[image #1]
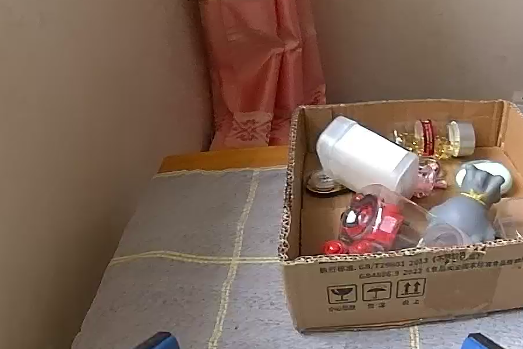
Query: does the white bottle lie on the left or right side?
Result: right
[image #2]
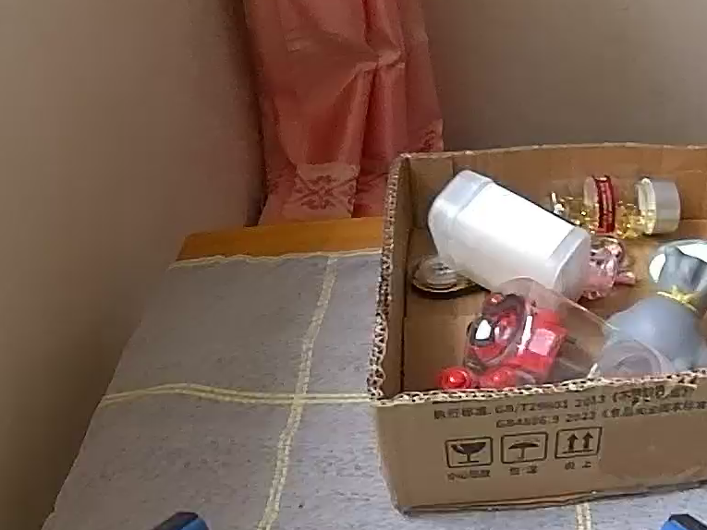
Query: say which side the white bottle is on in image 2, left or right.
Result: right
